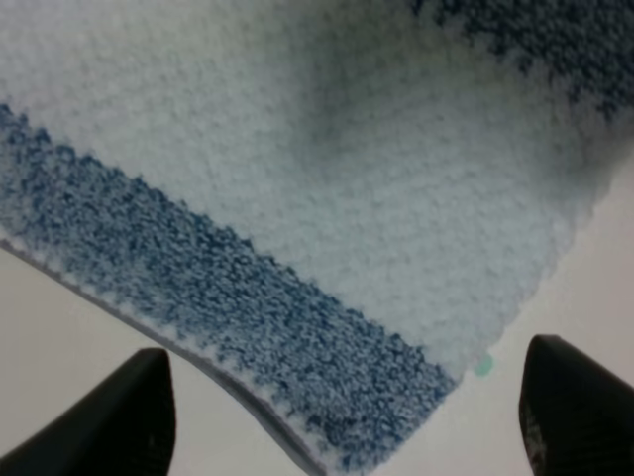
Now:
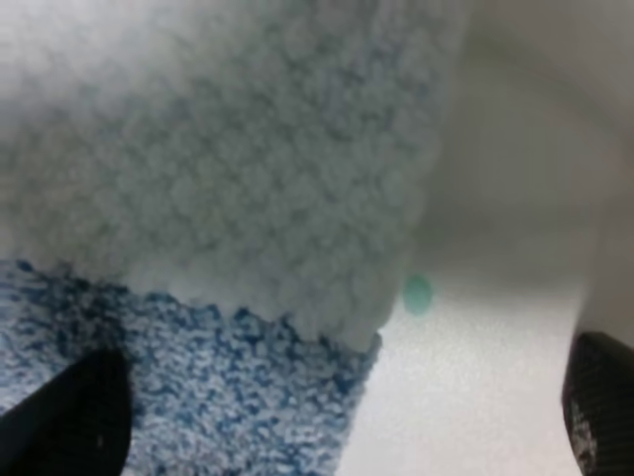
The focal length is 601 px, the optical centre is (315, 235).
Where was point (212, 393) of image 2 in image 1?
[357, 372]
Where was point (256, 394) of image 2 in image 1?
[385, 382]
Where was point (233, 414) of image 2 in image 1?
[363, 388]
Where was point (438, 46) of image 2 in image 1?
[554, 248]
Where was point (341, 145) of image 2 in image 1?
[486, 273]
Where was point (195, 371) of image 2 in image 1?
[352, 357]
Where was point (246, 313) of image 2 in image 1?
[395, 337]
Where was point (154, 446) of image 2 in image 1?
[305, 390]
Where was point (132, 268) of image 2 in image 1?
[346, 291]
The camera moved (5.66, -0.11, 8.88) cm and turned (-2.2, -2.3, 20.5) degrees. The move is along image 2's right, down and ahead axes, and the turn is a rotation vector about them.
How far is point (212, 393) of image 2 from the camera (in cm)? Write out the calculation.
Match in image 1: (357, 372)
Lens distortion: small
Without the rotation = (357, 372) rotated by (2.2, 2.3, -20.5) degrees = (422, 322)
Shift in x = 422 - 212 = 210 px
Pixels from centre = 422 - 315 = 107 px
Depth = (focal length × move right - pixels from centre × move ahead) / shift = (601 × 5.66 - 107 × 8.88) / 210 = (3401.66 - 950.16) / 210 = 2451.5 / 210 = 11.7 cm
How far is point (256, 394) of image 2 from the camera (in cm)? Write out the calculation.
Match in image 1: (385, 382)
Lens distortion: small
Without the rotation = (385, 382) rotated by (2.2, 2.3, -20.5) degrees = (452, 321)
Shift in x = 452 - 256 = 196 px
Pixels from centre = 452 - 315 = 137 px
Depth = (focal length × move right - pixels from centre × move ahead) / shift = (601 × 5.66 - 137 × 8.88) / 196 = (3401.66 - 1216.56) / 196 = 2185.1 / 196 = 11.1 cm
